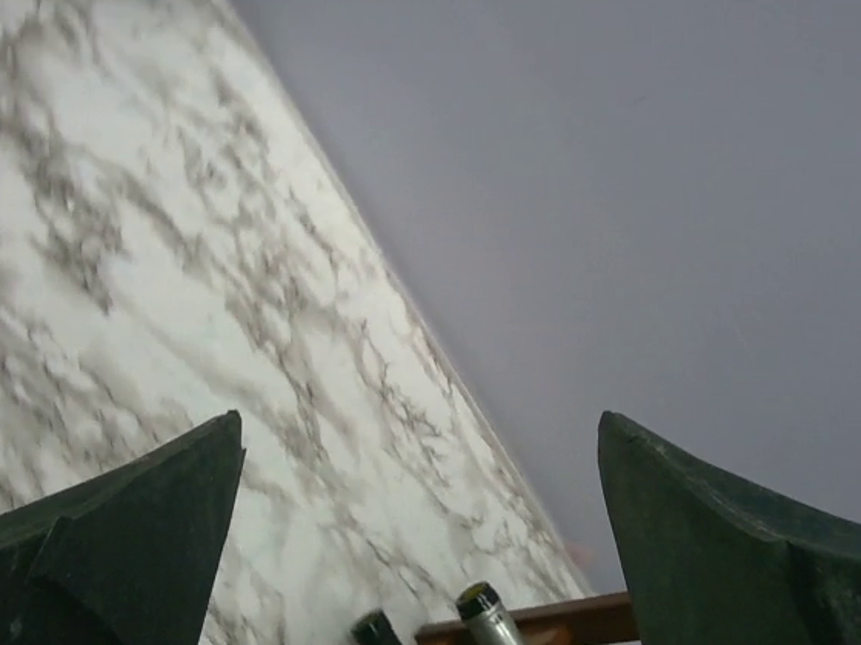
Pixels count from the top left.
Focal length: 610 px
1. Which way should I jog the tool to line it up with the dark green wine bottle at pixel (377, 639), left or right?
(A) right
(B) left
B
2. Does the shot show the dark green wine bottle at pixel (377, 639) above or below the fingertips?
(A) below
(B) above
A
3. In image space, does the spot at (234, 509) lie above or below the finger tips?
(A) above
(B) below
B
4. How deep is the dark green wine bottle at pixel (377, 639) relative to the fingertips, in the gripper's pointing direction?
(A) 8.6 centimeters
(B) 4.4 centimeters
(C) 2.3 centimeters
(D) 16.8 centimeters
B
